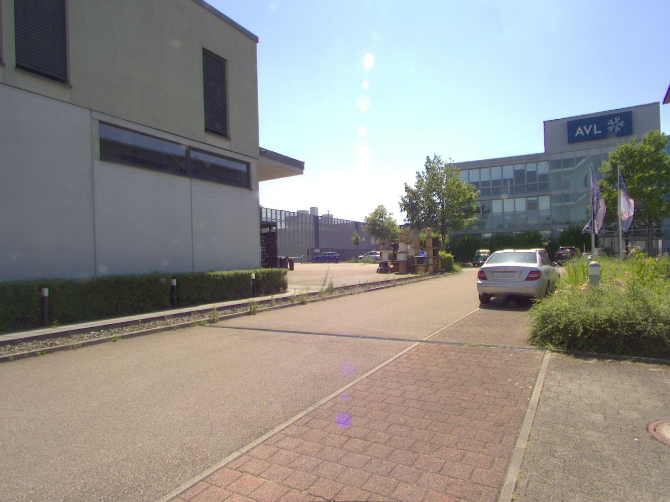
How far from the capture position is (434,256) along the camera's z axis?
27.1 meters

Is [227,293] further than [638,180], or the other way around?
[638,180]

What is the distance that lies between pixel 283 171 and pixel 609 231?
37923 millimetres

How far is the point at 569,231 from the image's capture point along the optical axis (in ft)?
129

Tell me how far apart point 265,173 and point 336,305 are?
774 centimetres

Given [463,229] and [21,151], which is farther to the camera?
[463,229]

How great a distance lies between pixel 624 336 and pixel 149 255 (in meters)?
11.0

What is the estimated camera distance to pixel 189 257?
41.5 ft

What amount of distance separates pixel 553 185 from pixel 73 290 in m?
46.3

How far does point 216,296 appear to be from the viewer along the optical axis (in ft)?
39.1

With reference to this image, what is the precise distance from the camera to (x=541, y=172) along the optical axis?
4386 cm

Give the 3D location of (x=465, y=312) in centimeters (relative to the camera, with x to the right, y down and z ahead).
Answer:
(318, 144, 981)

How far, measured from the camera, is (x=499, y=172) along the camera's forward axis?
150 ft

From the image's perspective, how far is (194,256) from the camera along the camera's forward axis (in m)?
12.8

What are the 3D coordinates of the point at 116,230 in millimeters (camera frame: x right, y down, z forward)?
(-5595, -509, 10811)

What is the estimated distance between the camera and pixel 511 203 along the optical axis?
45.1 m

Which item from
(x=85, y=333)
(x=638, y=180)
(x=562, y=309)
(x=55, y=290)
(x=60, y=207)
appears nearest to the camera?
(x=562, y=309)

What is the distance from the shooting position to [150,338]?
26.2 feet

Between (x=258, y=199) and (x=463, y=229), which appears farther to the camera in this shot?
(x=463, y=229)

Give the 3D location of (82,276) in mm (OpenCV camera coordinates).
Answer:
(-6023, 582, 10060)

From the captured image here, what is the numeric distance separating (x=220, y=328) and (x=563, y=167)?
4417 centimetres

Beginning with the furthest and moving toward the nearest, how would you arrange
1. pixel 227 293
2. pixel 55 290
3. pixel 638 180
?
pixel 638 180
pixel 227 293
pixel 55 290

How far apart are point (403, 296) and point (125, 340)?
29.8ft
